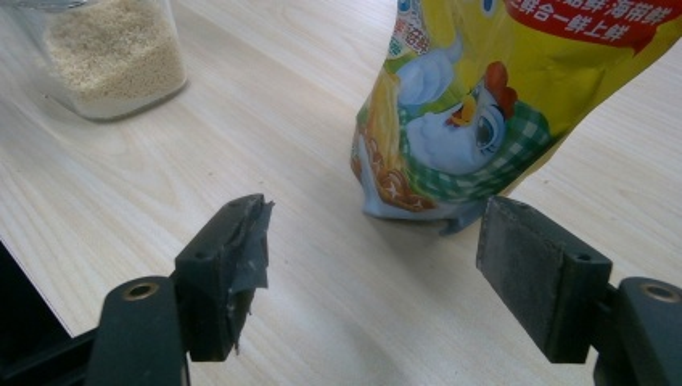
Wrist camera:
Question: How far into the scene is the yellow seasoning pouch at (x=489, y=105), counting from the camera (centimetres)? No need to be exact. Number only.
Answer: 10

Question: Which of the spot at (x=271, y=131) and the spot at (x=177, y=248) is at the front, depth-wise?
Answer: spot at (x=177, y=248)

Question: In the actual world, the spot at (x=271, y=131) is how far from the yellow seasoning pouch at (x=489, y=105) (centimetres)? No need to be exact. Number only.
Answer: 14

